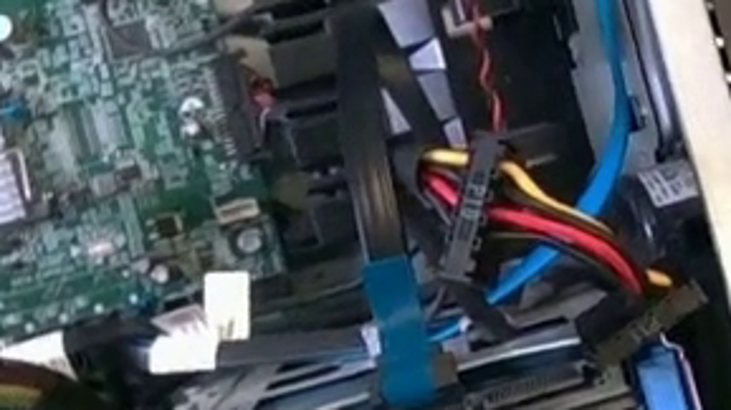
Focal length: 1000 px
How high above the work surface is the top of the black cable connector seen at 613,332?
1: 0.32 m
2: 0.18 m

2

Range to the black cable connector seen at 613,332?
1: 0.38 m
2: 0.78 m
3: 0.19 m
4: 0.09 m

3

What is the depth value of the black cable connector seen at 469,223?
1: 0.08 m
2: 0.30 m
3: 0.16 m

3

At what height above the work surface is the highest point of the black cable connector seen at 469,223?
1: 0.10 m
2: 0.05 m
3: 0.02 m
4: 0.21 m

4

